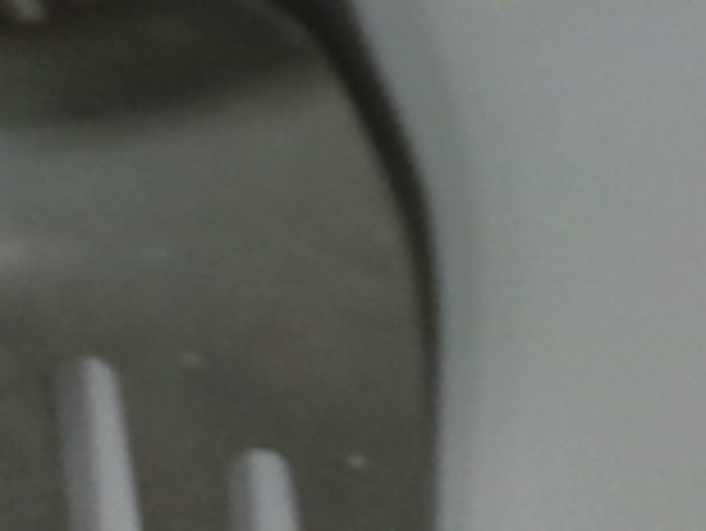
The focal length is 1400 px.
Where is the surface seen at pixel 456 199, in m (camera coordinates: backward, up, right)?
(-0.087, 0.004, 0.006)

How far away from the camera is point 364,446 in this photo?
0.291 ft

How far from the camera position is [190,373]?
0.085 meters

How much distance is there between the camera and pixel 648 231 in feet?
0.293

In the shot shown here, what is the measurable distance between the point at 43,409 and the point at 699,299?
42mm

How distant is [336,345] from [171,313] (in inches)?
0.40

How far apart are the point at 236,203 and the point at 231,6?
0.012 meters

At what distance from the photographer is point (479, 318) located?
0.301 ft

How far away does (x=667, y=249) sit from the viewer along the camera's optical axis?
9.0 cm

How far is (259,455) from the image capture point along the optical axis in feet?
0.290

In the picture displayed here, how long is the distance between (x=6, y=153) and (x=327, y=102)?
0.059 ft

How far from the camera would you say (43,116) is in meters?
0.076

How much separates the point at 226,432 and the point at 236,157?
0.74 inches

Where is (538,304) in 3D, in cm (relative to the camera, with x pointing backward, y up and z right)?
(-9.1, -0.3, 1.2)

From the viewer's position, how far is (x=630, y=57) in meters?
0.083

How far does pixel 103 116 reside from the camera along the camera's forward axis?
0.077 meters

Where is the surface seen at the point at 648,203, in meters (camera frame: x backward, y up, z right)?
(-0.088, 0.004, 0.018)
